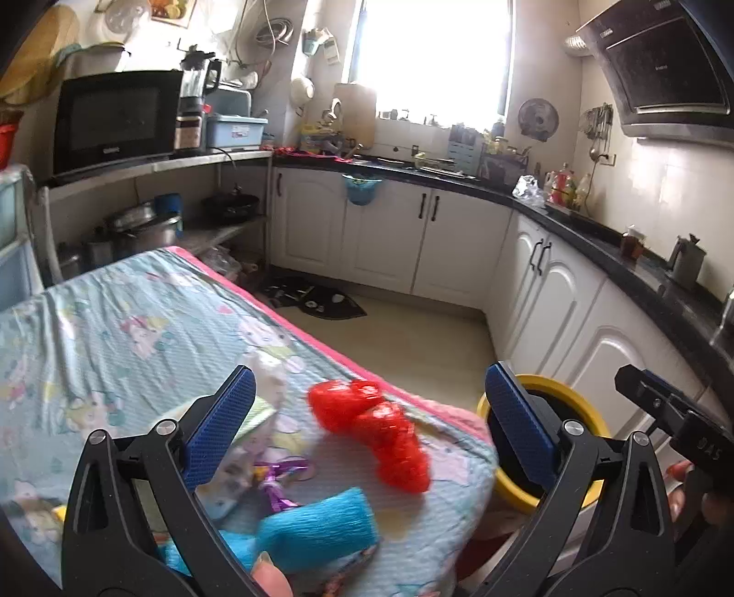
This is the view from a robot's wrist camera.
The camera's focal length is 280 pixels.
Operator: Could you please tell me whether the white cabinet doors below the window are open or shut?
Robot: Shut
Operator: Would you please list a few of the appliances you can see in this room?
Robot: Microwave, blender, range hood
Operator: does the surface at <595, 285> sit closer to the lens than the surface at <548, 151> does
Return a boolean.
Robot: true
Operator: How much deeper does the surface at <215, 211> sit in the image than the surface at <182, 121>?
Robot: Something like 0.491 metres.
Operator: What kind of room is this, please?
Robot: A kitchen
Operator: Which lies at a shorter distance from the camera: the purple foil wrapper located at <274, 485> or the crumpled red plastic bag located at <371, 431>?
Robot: The purple foil wrapper sits closer.
